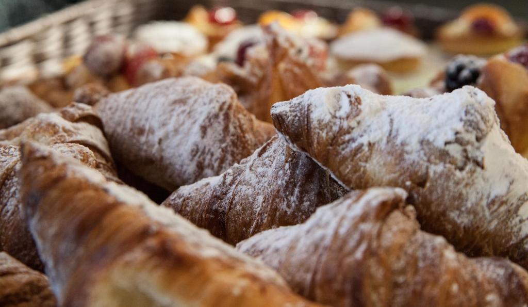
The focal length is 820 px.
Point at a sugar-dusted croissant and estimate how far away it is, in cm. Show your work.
Pixel: (257, 193)
Endpoints: (176, 212), (330, 177)
Size in the image = √((330 − 176)² + (212 − 177)²) = 158 px
Actual size ≈ 6.8 cm
Distance = focal length × actual size / size in the image = 820 × 6.8 / 158 = 35.3 cm
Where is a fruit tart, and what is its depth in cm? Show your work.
Pixel: (480, 31)
Endpoints: (438, 36), (520, 27)
Size in the image = √((520 − 438)² + (36 − 27)²) = 82 px
Actual size ≈ 7.7 cm
Distance = focal length × actual size / size in the image = 820 × 7.7 / 82 = 77.0 cm
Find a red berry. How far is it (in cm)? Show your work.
Pixel: (105, 55)
Endpoints: (89, 69), (124, 38)
Size in the image = √((124 − 89)² + (69 − 38)²) = 47 px
Actual size ≈ 3.3 cm
Distance = focal length × actual size / size in the image = 820 × 3.3 / 47 = 57.6 cm
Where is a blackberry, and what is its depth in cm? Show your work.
Pixel: (463, 71)
Endpoints: (445, 84), (482, 59)
Size in the image = √((482 − 445)² + (84 − 59)²) = 45 px
Actual size ≈ 2.7 cm
Distance = focal length × actual size / size in the image = 820 × 2.7 / 45 = 49.2 cm
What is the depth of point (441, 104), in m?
0.32
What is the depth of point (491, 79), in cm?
47.3
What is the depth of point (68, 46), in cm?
69.4
